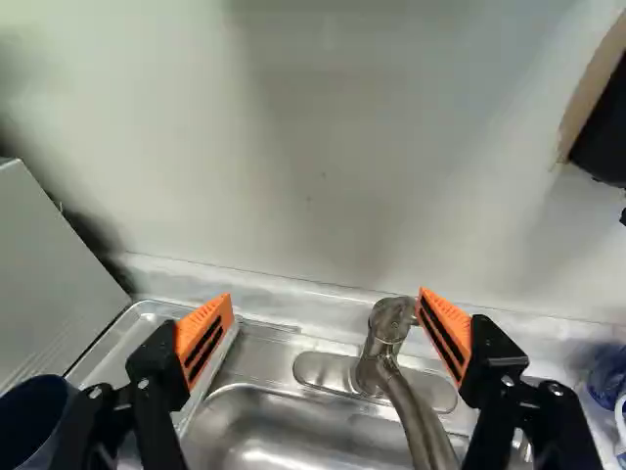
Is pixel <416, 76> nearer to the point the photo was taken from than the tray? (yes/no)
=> Yes.
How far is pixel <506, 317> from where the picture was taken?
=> 36.8 cm.
